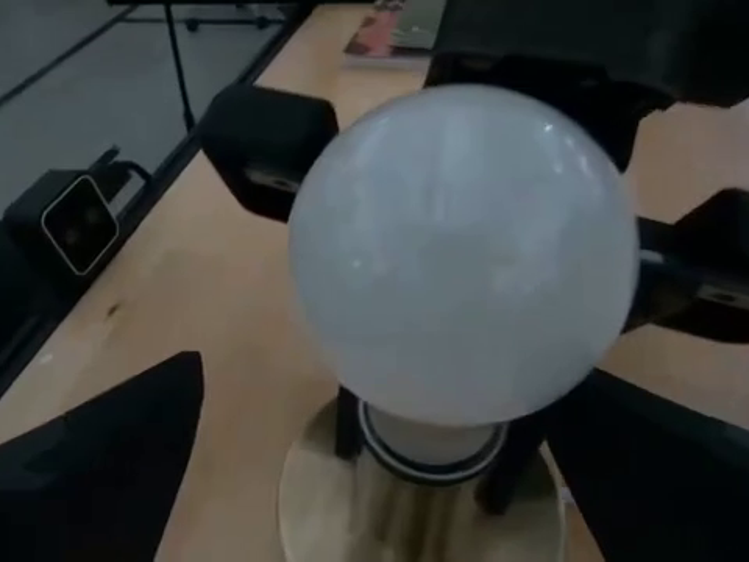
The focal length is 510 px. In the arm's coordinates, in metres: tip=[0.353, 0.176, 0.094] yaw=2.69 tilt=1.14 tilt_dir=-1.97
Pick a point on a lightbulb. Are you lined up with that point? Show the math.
Lightbulb: pixel (462, 242)
Going straight down, the gripper lands at: (366, 369)
Offset right in the picture ≈ 0.014 m
Offset up in the picture ≈ -0.013 m (as if seen from straight overhead; perspective puts the point's pixel above the landing spot)
Picture right, in the arm's axes = (cos(yaw), sin(yaw)) = (cos(2.69), sin(2.69)) = (-0.900, 0.436)
Picture up, in the arm's axes = (-sin(yaw), cos(yaw)) = (-0.436, -0.900)
Move = offset right · picture right + offset up · picture up = 0.014 · (-0.900, 0.436) + (-0.013) · (-0.436, -0.900) = (-0.007, 0.018) m
New position = tip + move = (0.353, 0.176) + (-0.007, 0.018) = (0.346, 0.194) m
Length of the move = √((-0.007)² + 0.018²) = 0.019 m
Lined up (within 0.02 m)? 0.019 < 0.02, so yes
